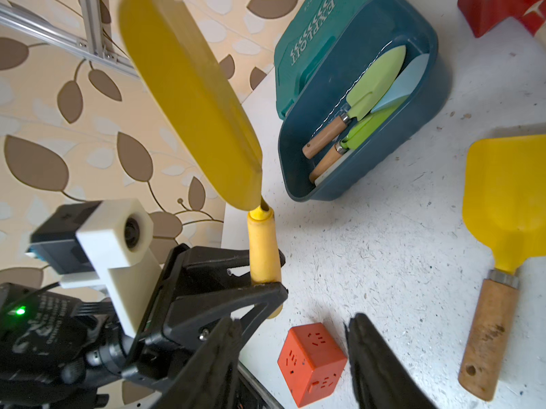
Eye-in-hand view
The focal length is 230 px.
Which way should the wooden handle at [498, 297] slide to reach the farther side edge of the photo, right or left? Left.
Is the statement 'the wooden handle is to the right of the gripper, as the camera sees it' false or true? True.
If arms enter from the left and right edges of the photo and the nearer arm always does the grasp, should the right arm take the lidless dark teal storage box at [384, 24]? Yes.
